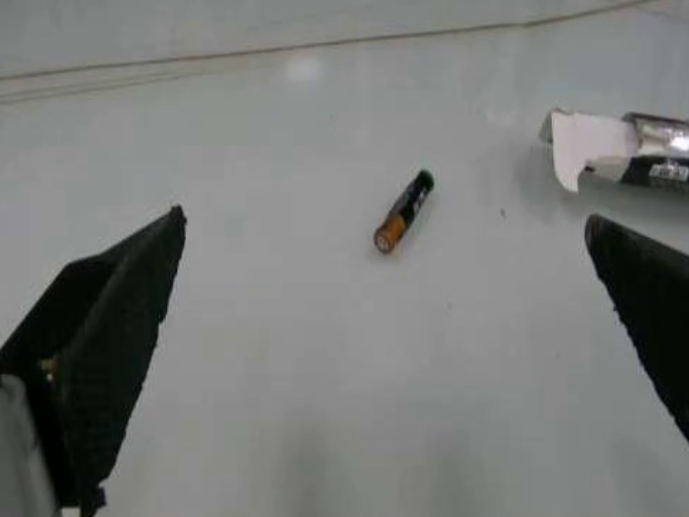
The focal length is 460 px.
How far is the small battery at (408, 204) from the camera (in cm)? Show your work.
True span ~ 3.8 cm
Opposite edges: (379, 249), (429, 173)
Apparent span = sqrt((429 - 379)**2 + (249 - 173)**2) = 91 px
Distance from the camera = focal length * true span / apparent span = 460 * 3.8 / 91 = 19.2 cm
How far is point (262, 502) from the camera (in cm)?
13.8
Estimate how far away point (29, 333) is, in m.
0.077
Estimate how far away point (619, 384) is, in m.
0.151
